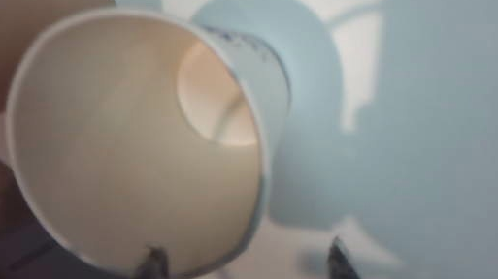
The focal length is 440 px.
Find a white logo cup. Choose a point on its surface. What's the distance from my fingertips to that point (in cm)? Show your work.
Where the fingertips would meet: pixel (249, 248), depth ~ 9.6 cm
White logo cup: pixel (149, 147), depth ~ 17.0 cm
Forward = object depth - fingertip depth = 17.0 - 9.6 = 7.4 cm
Right of the fingertips ~ -4.5 cm
Down from the fingertips ~ -1.0 cm
Total distance = sqrt(forward**2 + right**2 + down**2) = sqrt(7.4**2 + (-4.5)**2 + (-1.0)**2) = 8.7 cm
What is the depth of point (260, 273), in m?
0.211
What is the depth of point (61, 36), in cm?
11.9
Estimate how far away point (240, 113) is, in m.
0.201
